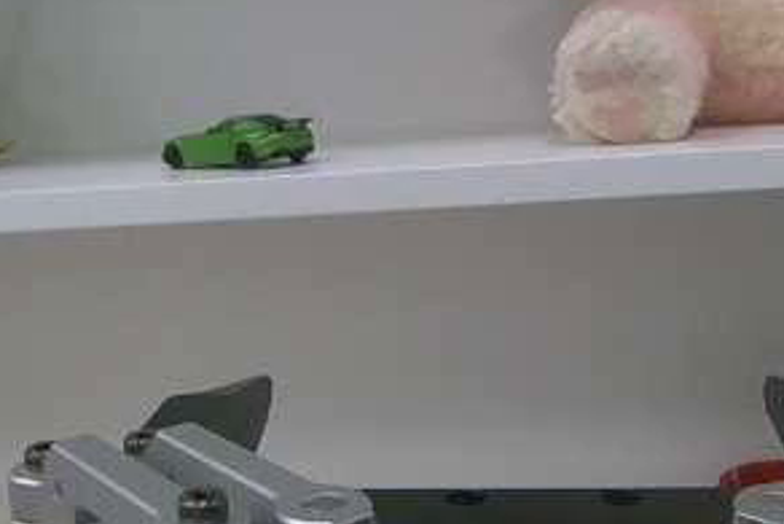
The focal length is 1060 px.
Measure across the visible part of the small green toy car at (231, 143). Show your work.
Physical size ≈ 7.7 cm
Opposite edges: (164, 150), (313, 135)
Apparent size = sqrt((313 - 164)^2 + (150 - 135)^2) = 150 px
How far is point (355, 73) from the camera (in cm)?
69.5
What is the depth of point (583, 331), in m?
0.697
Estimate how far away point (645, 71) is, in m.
0.472
